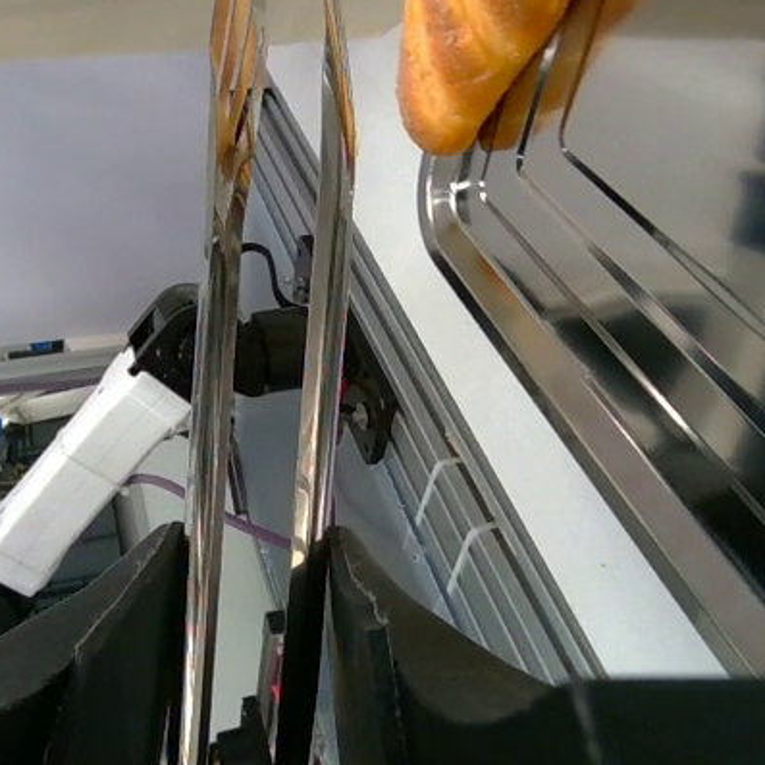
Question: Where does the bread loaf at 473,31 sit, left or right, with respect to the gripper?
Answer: Right.

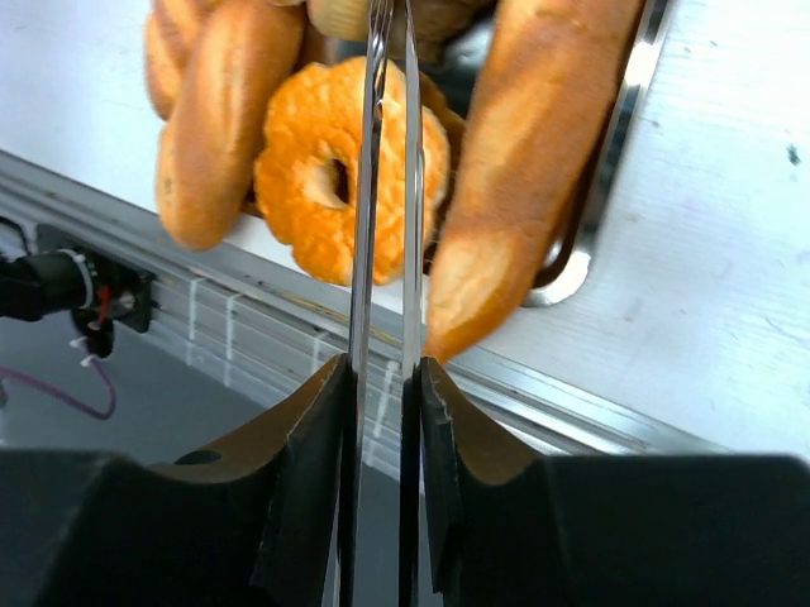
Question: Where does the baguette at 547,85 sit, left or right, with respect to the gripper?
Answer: Right.

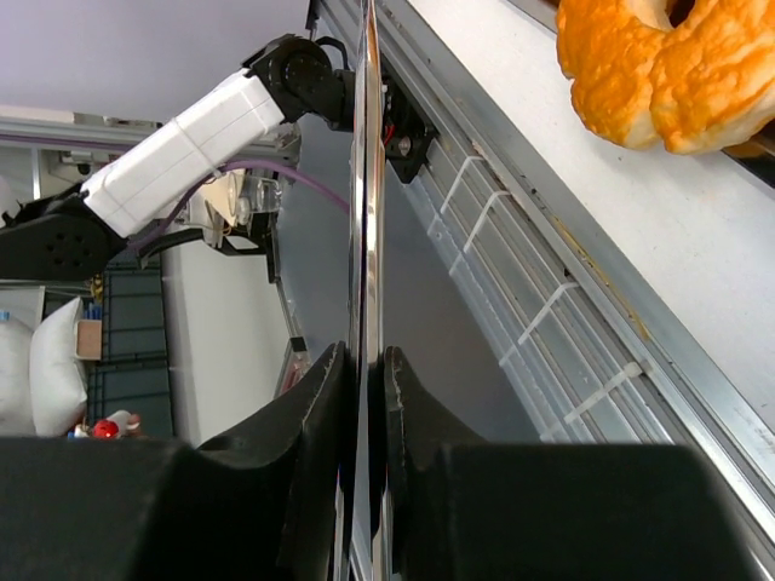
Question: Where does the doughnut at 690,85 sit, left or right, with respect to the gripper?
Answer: Right.

